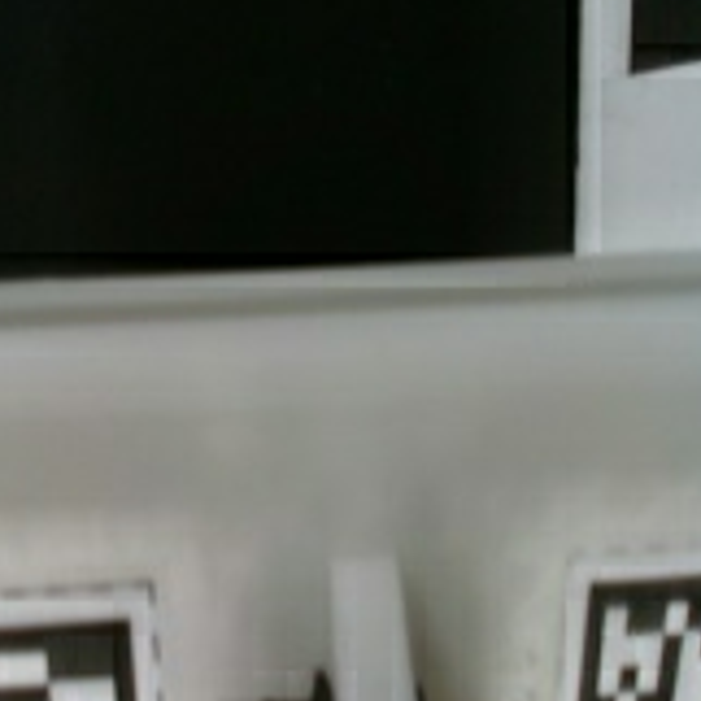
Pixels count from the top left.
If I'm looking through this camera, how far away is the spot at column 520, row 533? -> 0.081 meters or so.
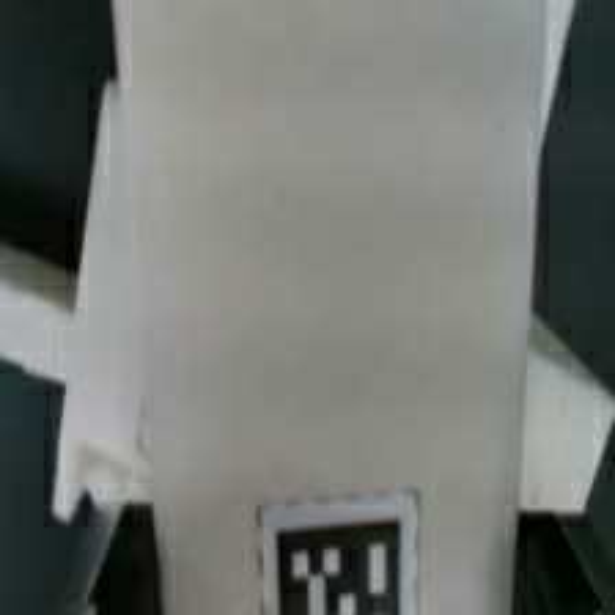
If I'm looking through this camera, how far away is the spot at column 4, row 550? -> 0.221 meters or so.
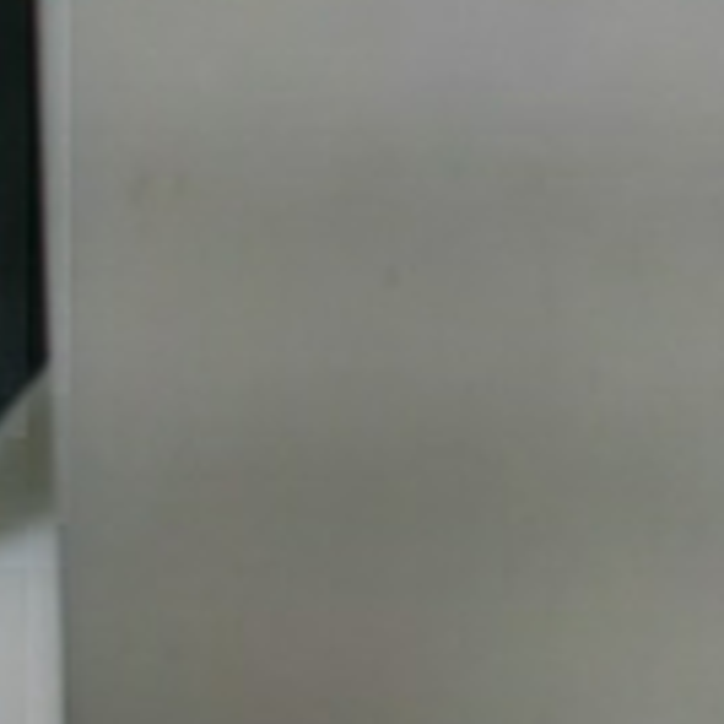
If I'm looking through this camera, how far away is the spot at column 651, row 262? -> 0.060 meters or so.
